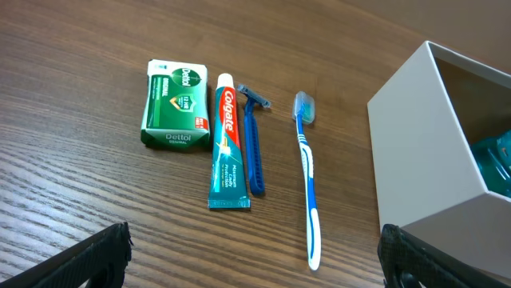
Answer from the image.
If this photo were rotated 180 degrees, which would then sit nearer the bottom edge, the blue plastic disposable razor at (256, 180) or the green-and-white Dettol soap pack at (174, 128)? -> The green-and-white Dettol soap pack.
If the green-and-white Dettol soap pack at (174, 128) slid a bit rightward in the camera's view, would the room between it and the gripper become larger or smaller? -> Smaller.
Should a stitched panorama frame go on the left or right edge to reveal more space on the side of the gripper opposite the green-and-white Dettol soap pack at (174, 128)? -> Right.
